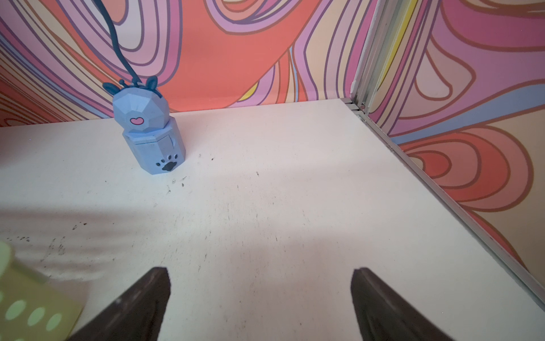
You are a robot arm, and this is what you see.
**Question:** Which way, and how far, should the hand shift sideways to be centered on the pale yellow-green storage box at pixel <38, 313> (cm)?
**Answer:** 14.3 centimeters left

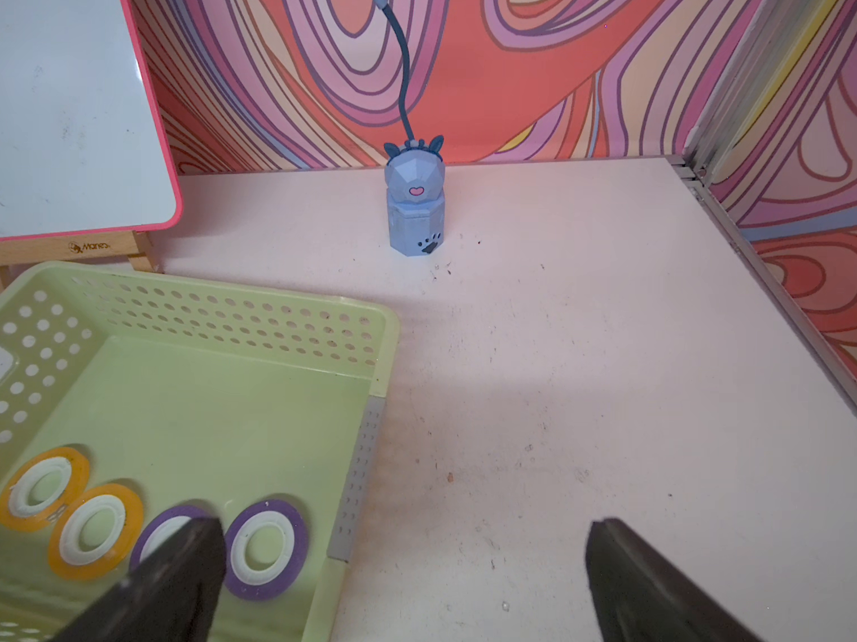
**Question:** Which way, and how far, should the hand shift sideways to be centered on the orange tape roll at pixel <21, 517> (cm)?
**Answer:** 27.2 centimeters left

